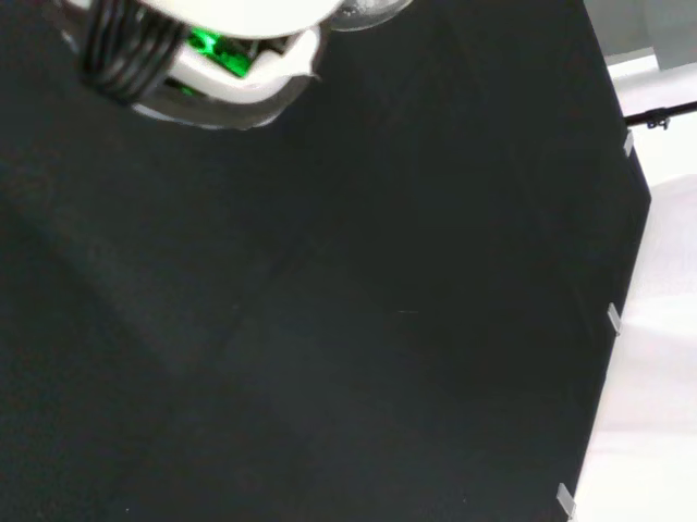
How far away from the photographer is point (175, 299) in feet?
1.204

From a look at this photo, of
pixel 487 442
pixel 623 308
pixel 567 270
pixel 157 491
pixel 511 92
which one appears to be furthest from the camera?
pixel 623 308

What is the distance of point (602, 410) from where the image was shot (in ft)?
2.600

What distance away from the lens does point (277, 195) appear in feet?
1.408

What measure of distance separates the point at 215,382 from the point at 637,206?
2.556 feet

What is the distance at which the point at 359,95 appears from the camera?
19.68 inches

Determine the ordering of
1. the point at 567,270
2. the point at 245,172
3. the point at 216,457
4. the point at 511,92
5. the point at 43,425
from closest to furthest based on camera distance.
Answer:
the point at 43,425 < the point at 216,457 < the point at 245,172 < the point at 511,92 < the point at 567,270

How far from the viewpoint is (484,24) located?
0.651 meters

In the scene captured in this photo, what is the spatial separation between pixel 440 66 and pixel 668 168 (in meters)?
0.630

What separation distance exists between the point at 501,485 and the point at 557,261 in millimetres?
260

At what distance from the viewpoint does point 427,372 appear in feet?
1.793

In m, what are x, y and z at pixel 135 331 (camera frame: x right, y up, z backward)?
(-0.112, -0.036, -0.347)

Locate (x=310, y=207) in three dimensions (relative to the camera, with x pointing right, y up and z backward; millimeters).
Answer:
(-28, 38, -453)

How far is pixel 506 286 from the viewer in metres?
0.659

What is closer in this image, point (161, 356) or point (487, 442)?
point (161, 356)

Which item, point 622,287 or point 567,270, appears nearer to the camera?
point 567,270

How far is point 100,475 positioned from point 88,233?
0.120 m

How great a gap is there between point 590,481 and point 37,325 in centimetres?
62.5

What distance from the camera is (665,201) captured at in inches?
39.47

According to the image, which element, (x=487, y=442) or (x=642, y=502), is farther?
(x=642, y=502)

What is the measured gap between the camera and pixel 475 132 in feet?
2.060

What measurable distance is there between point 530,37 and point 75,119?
21.59 inches

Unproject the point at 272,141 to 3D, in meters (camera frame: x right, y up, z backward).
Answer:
(-0.051, 0.078, -0.429)
